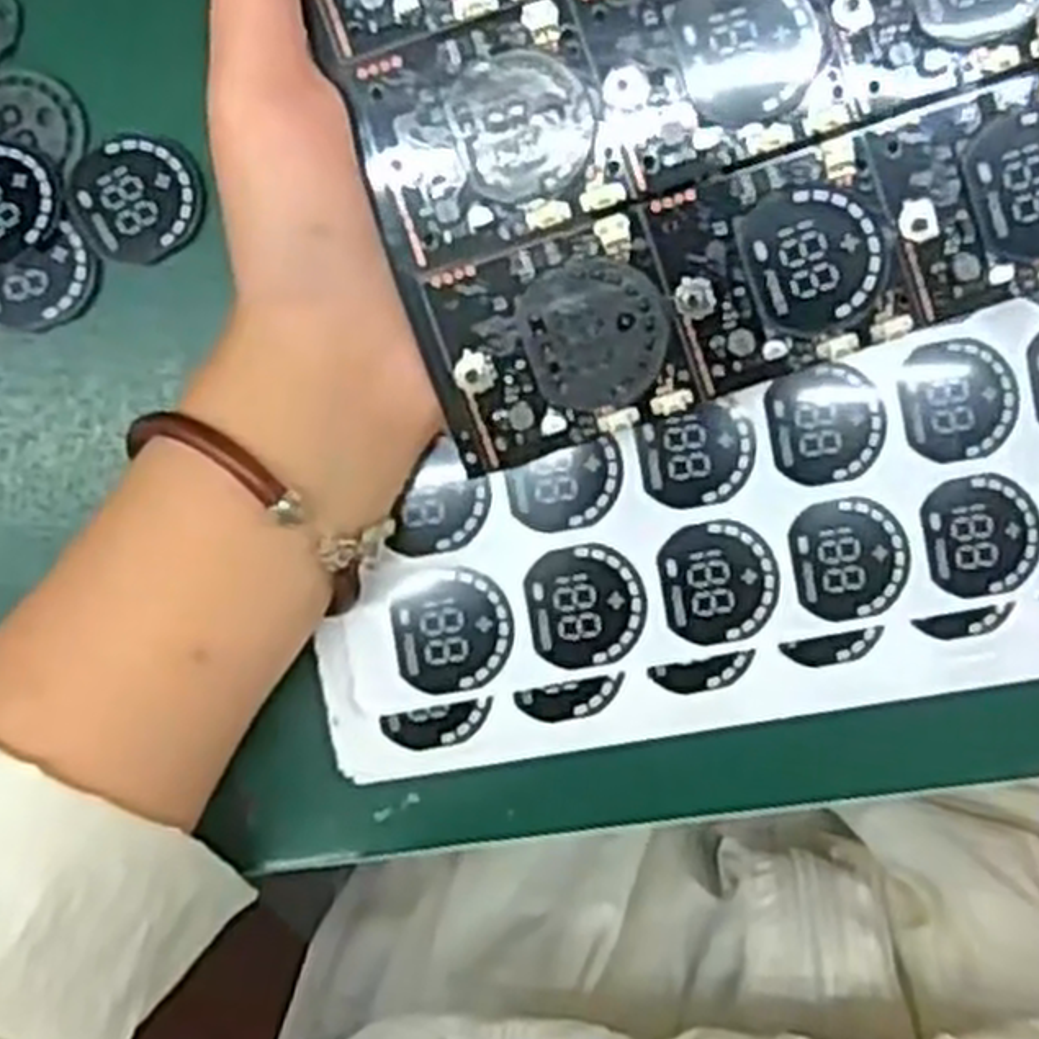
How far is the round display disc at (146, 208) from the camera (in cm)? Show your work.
Edge pixels: (69, 198), (206, 198)
Real span ~ 3.4 cm
Span in pixels = 206 - 69 = 137 px
Focal length ~ 1260 px
Distance = focal length * real span / span in pixels = 1260 * 3.4 / 137 = 31.3 cm
